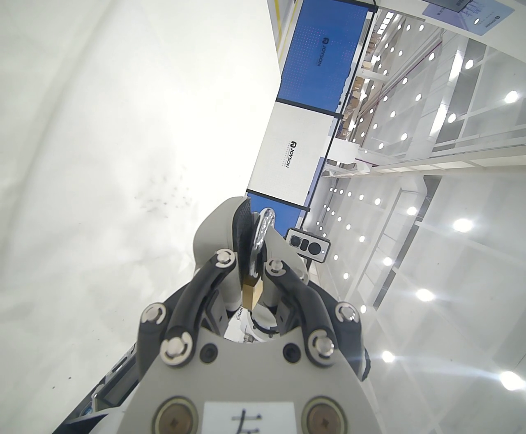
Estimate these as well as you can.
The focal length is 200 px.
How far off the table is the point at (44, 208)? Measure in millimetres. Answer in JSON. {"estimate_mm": 0}
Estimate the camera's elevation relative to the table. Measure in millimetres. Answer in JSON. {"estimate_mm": 138}
